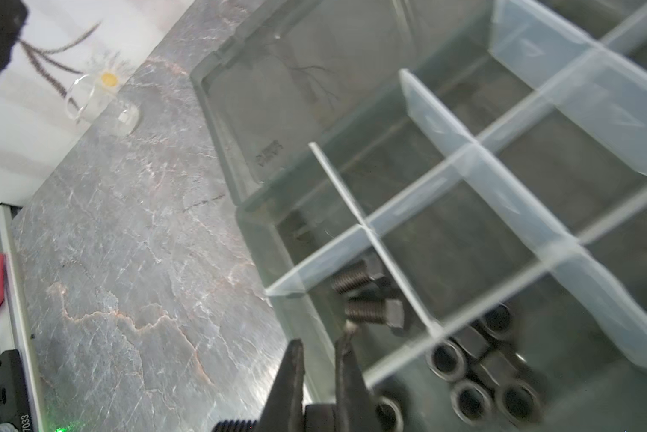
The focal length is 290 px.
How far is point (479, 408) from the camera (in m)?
0.163
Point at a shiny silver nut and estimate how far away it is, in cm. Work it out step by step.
Pixel: (496, 369)
Opposite edges: (481, 382), (510, 357)
Span in the image = sqrt((510 - 481)^2 + (382 - 357)^2) = 38 px
True span: about 2.1 cm
Distance = focal length * true span / span in the image = 290 * 2.1 / 38 = 16.0 cm
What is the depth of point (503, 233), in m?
0.187
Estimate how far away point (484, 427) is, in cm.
16.5
